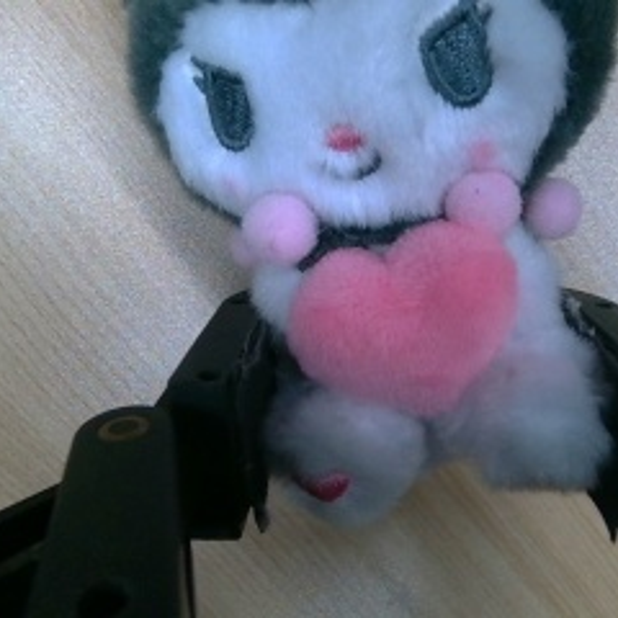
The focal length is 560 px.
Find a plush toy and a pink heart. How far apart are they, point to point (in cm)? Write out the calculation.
Plush toy: at (390, 245), depth ~ 7.7 cm
Pink heart: at (405, 318), depth ~ 7.3 cm
Gap across the image ~ 1.0 cm
Depth gap = 7.7 - 7.3 = 0.4 cm
Straight-line distance = sqrt(gap across the image**2 + depth gap**2) = sqrt(1.0**2 + 0.4**2) = 1.1 cm
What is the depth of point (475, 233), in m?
0.074
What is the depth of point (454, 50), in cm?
6.8
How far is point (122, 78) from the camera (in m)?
0.112
